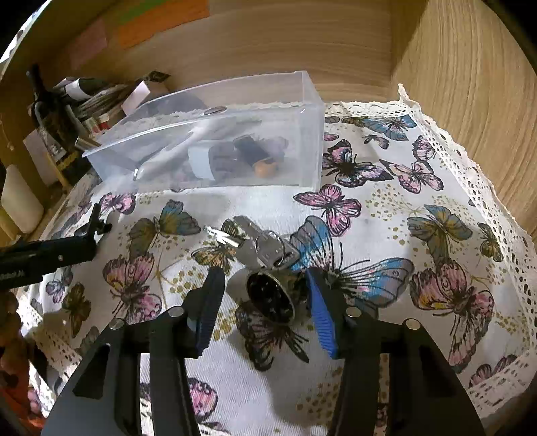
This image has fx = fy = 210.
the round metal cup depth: 111 mm
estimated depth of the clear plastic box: 138 mm
